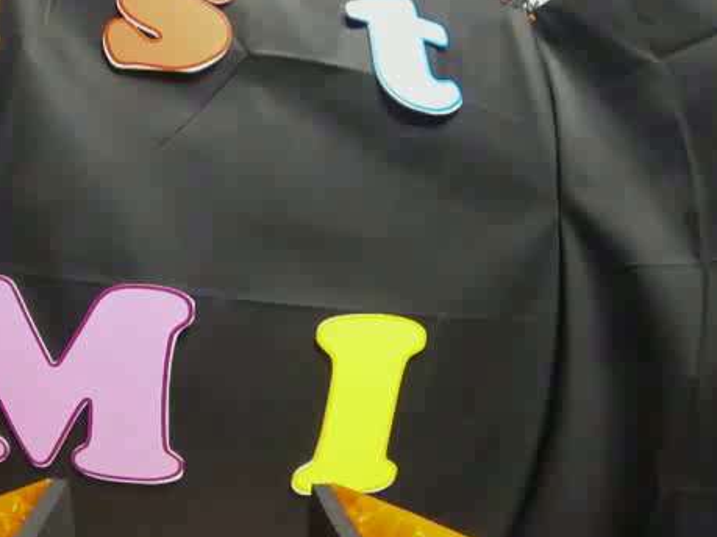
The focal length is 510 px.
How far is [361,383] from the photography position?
26.75 inches

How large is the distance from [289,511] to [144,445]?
0.807 feet

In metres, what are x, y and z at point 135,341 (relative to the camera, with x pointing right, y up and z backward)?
(-0.272, -0.105, -0.565)

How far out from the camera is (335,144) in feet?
2.27

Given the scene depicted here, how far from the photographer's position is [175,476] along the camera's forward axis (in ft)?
1.91

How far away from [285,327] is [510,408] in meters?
0.42

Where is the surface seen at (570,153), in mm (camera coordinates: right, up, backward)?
(414, 229, -855)

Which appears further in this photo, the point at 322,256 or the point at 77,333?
the point at 322,256

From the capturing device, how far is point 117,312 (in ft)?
1.83

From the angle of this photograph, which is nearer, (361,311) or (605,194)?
(361,311)

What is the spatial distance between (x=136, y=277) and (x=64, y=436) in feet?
0.86

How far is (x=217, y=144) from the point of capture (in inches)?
24.78

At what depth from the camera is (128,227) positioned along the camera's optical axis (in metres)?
0.57

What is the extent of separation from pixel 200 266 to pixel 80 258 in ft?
0.51

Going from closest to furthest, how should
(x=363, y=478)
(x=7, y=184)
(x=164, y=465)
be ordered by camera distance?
(x=7, y=184) < (x=164, y=465) < (x=363, y=478)

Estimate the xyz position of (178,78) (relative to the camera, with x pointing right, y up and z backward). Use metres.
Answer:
(-0.236, 0.306, -0.620)

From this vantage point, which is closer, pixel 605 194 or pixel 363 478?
pixel 363 478

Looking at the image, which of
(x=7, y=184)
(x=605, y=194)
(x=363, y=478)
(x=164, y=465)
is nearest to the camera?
(x=7, y=184)

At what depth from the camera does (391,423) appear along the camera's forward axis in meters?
0.70

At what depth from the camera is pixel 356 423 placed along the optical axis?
677mm

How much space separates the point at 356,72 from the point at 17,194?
534 mm

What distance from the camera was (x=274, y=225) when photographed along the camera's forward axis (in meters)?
0.65

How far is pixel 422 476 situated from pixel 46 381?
575mm
